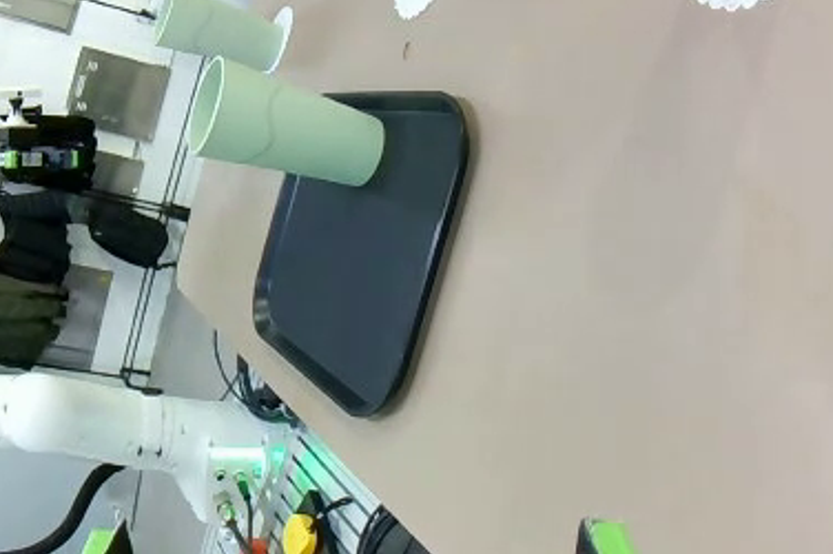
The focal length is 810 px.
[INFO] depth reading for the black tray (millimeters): 720
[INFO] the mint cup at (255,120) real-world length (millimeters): 171
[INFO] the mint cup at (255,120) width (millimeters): 69
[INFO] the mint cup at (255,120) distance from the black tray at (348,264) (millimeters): 160
